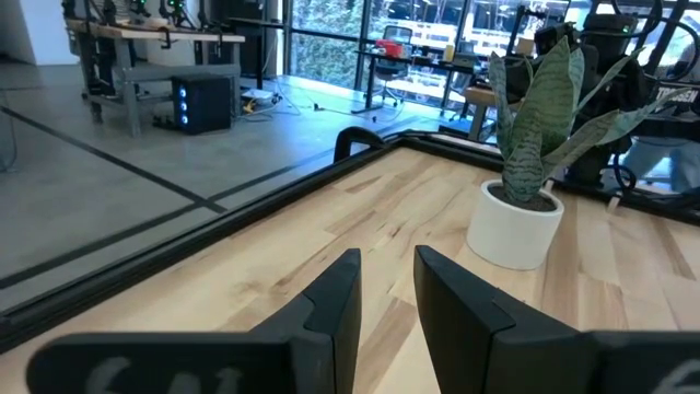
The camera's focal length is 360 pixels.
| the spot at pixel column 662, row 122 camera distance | 0.6 m. |
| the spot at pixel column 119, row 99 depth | 3.4 m. |
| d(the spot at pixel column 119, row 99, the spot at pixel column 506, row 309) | 4.1 m. |
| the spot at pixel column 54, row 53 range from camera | 4.7 m. |
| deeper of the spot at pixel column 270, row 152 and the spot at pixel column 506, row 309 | The spot at pixel column 270, row 152. |
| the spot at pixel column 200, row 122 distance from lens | 3.5 m. |
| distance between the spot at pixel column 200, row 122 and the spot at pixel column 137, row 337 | 3.9 m. |
